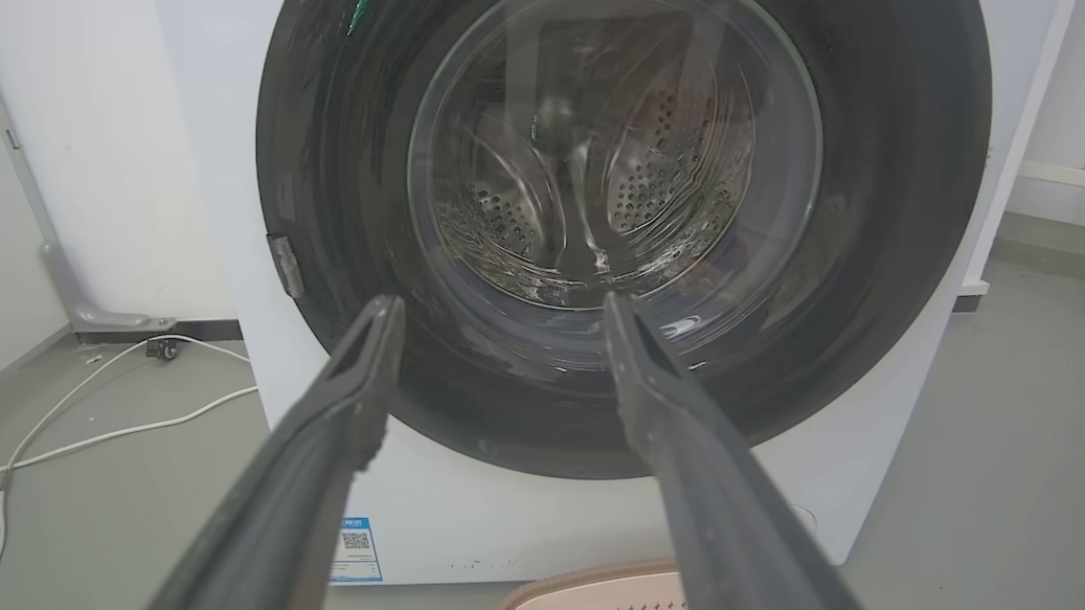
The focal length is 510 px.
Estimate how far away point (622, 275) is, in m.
0.476
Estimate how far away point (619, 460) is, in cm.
44.6
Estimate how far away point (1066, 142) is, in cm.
133.2
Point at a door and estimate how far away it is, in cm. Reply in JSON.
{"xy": [895, 177], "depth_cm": 34.9}
